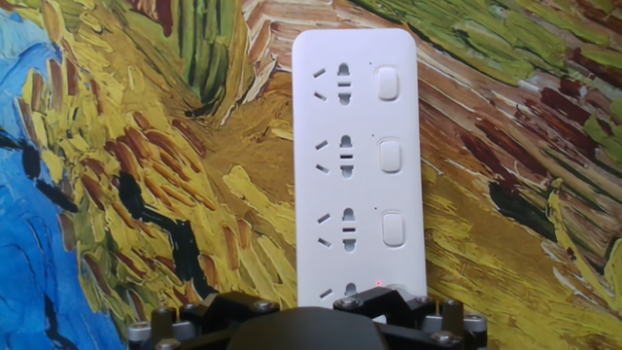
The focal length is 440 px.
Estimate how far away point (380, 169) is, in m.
0.25
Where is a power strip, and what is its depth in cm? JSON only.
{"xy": [357, 160], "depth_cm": 24.9}
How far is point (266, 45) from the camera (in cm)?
28.0
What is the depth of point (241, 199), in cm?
27.4
